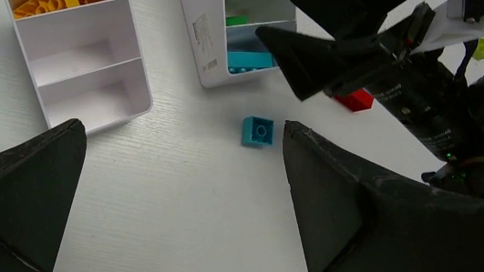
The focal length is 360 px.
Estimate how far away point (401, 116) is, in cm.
31.6
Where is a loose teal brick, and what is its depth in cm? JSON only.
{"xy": [256, 130], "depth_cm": 43.6}
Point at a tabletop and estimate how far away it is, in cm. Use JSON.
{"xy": [184, 239], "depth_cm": 39.6}
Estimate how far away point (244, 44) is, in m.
0.46
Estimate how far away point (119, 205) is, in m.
0.38
